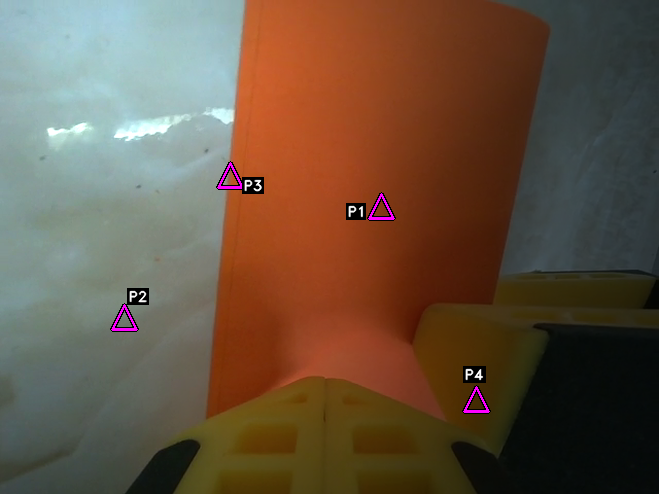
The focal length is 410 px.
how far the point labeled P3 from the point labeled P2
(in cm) 3 cm.
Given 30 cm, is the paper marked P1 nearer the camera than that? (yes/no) Yes.
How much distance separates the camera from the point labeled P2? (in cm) 7 cm.
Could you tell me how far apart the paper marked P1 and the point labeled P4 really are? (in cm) 5 cm.
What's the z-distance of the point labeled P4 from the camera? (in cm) 8 cm.
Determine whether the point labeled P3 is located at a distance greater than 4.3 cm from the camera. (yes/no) Yes.
